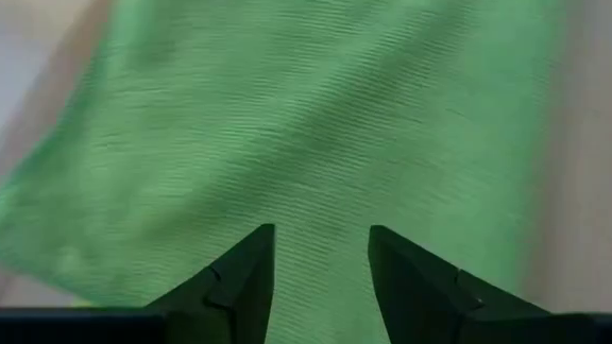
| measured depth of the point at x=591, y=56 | 0.14 m |
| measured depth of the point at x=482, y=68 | 0.15 m |
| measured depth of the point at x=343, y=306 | 0.13 m |
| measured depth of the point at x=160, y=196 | 0.14 m |
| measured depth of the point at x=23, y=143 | 0.15 m |
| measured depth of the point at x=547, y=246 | 0.13 m |
